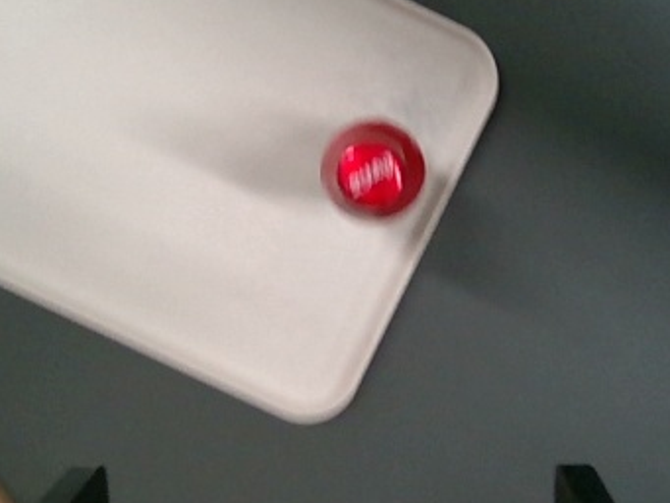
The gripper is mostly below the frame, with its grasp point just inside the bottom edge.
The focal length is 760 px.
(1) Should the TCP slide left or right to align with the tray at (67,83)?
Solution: Left, that's it.
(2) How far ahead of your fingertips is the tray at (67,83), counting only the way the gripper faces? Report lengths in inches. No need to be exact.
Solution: 13 in ahead.
